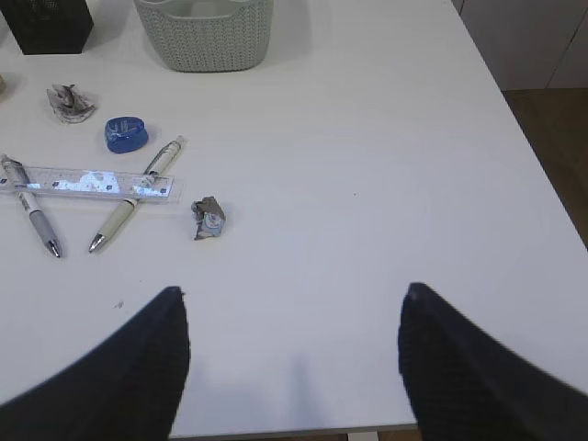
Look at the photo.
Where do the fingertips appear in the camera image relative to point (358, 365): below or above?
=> The fingertips appear above point (358, 365) in the camera image.
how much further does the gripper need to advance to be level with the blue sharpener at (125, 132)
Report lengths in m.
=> Depth-wise, along the approach, the blue sharpener at (125, 132) lies in front of the fingers by 0.345 m.
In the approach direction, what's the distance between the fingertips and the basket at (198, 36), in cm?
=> The forward offset of the basket at (198, 36) from the gripper's fingertips along the gripper's pointing direction is 42.8 cm.
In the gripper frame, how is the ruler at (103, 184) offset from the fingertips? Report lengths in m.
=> Measured from the fingertips in the gripper frame, the ruler at (103, 184) lies 0.168 m to the left, 0.083 m down and 0.292 m forward.
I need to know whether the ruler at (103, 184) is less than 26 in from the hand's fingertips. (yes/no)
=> Yes
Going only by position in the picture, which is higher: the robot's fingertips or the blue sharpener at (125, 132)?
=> The blue sharpener at (125, 132) is higher in the picture.
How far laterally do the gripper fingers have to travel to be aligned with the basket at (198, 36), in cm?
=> Measured left/right from the fingertips, the basket at (198, 36) sits 9.2 cm to the left.
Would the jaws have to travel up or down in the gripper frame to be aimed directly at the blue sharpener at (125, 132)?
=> In the gripper frame, the vertical direction toward the blue sharpener at (125, 132) is down.
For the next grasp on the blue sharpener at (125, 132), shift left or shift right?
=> The blue sharpener at (125, 132) is positioned to the gripper's left.
